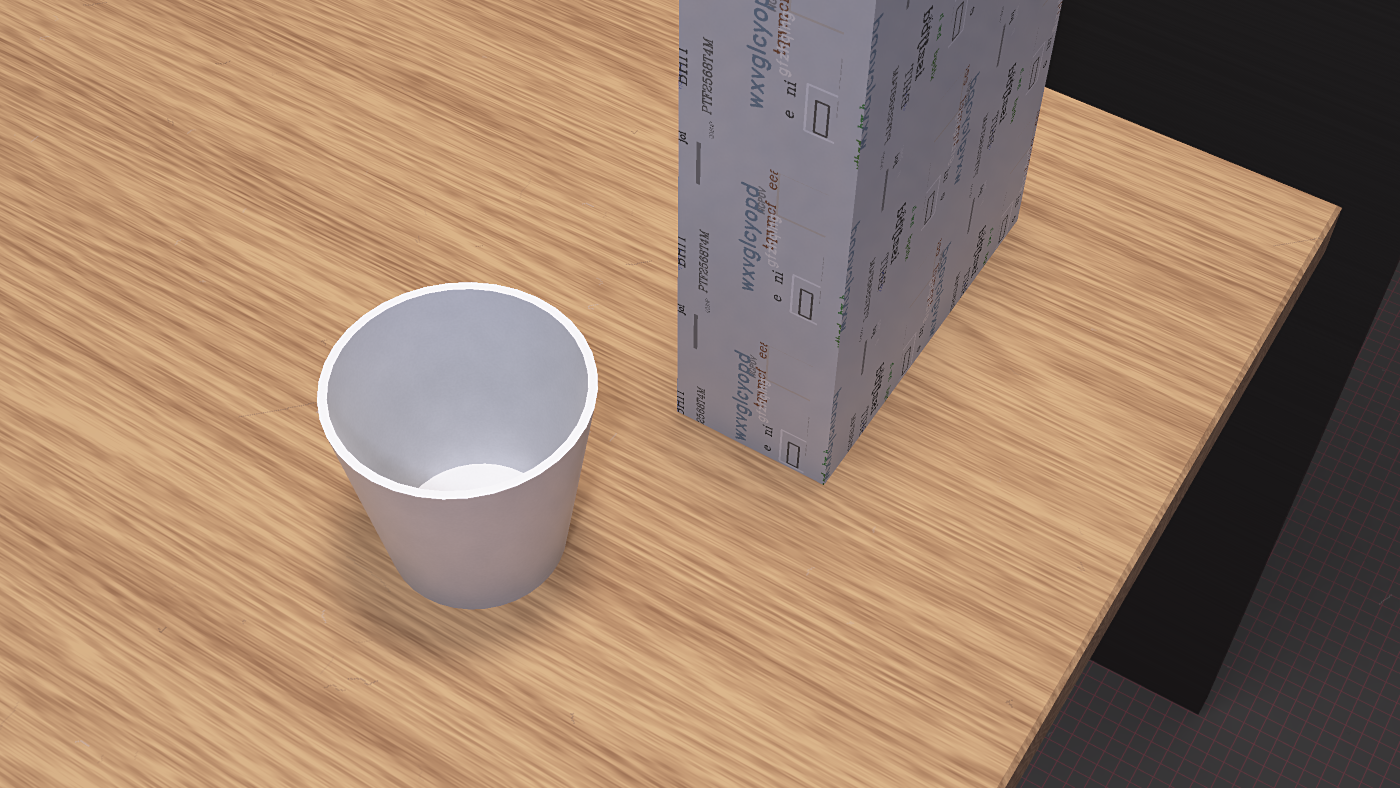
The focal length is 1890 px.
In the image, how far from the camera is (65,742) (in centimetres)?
60.3

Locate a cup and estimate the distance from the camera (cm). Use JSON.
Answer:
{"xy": [463, 427], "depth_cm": 65.7}

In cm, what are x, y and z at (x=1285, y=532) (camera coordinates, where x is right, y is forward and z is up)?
(53.9, 173.9, -12.7)

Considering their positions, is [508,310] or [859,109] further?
[508,310]

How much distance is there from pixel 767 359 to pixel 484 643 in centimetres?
13.4

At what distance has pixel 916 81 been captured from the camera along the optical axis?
0.56 m

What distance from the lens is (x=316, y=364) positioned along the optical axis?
703mm

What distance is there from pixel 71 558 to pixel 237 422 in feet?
0.25

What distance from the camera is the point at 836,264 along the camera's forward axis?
0.58 m

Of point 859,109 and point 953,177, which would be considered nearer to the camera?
point 859,109

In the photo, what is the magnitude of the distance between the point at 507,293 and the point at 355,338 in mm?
51

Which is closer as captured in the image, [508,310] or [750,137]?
[750,137]

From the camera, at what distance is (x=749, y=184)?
58.0cm

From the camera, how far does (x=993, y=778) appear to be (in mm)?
599

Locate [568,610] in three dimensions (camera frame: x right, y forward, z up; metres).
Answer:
(-0.044, 0.636, -0.073)

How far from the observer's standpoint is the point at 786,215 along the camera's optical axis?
58.1cm

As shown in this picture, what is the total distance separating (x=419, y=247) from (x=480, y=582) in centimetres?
17.5

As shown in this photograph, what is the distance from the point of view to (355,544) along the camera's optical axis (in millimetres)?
652
